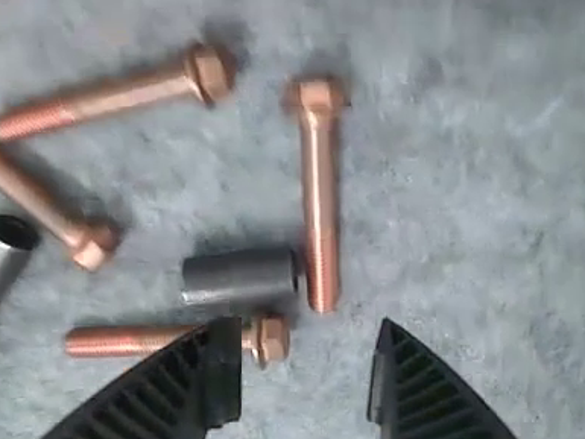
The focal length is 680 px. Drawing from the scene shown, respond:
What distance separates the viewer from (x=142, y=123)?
0.685ft

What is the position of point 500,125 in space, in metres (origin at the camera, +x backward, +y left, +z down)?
(-0.203, -0.061, -0.028)

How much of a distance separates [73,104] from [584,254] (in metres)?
0.161

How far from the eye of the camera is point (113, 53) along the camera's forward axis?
8.02 inches

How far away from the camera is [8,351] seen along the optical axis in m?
0.234

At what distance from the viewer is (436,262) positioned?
0.216m

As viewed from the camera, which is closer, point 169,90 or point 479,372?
point 169,90

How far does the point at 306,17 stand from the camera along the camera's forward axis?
19.8cm

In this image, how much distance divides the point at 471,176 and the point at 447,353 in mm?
60

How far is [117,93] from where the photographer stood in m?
0.197

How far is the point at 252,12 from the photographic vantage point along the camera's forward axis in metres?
0.198

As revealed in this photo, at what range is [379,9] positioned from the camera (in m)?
0.196

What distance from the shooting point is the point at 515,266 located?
21.6 cm

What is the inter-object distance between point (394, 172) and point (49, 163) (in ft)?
0.350

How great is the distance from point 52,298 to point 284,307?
0.077 m

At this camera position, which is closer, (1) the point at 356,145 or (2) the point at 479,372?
(1) the point at 356,145

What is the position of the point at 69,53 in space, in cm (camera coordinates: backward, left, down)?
(-20.4, 6.6, -4.9)

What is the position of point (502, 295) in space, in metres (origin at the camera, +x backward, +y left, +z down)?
(-0.219, -0.067, 0.024)

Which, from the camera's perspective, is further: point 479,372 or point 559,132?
point 479,372

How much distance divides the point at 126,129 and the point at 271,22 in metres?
0.054

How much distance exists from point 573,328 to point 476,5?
0.106 metres
